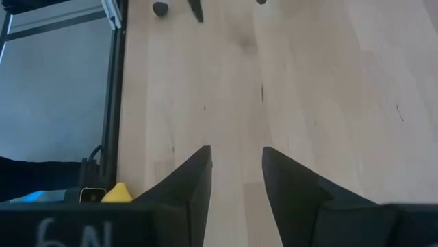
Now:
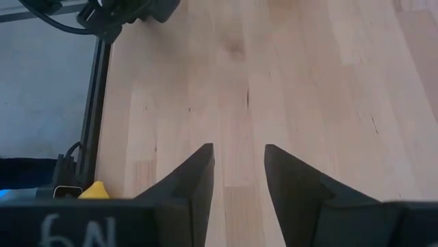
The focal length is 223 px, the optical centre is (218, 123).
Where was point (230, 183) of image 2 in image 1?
[248, 180]
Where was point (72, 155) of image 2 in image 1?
[94, 158]
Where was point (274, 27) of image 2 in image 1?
[287, 17]
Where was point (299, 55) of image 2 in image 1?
[314, 45]
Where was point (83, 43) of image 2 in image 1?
[98, 49]
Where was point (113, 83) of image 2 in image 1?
[128, 86]
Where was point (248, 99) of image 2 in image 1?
[263, 93]
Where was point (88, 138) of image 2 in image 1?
[109, 142]
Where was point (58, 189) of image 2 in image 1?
[84, 190]
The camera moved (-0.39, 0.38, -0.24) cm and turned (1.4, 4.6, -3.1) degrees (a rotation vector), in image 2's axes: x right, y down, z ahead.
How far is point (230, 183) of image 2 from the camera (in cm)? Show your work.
Match in image 1: (248, 180)
Lens distortion: small
Without the rotation = (248, 180) rotated by (-1.4, -4.6, 3.1) degrees = (227, 186)
Disparity in x = 227 - 230 = -3 px, too small to triangulate
Depth by eye ≈ 29.3 cm
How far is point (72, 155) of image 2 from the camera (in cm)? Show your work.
Match in image 1: (94, 158)
Lens distortion: small
Without the rotation = (94, 158) rotated by (-1.4, -4.6, 3.1) degrees = (67, 158)
Disparity in x = 67 - 72 = -5 px, too small to triangulate
Depth by eye ≈ 32.5 cm
